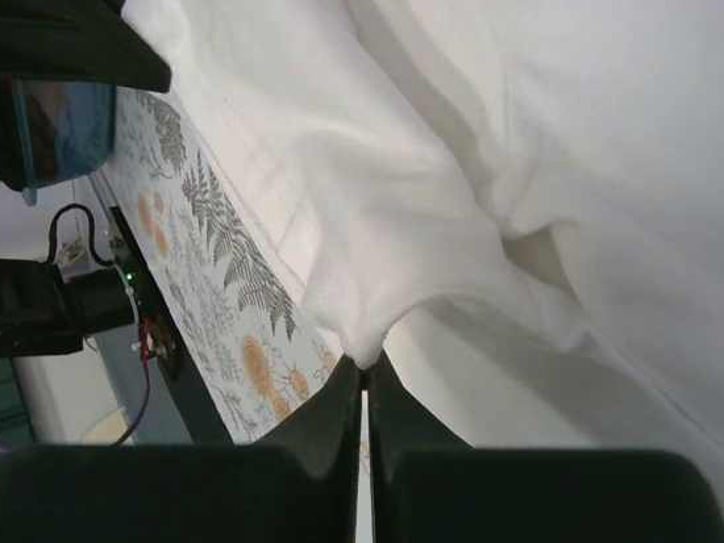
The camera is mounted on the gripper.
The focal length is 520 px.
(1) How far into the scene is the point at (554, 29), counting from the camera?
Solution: about 123 mm
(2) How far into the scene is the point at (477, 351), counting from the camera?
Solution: about 165 mm
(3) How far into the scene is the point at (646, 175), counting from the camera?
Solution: about 113 mm
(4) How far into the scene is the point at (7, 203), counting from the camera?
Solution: about 719 mm
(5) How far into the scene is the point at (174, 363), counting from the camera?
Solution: about 494 mm
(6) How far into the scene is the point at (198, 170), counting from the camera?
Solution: about 332 mm
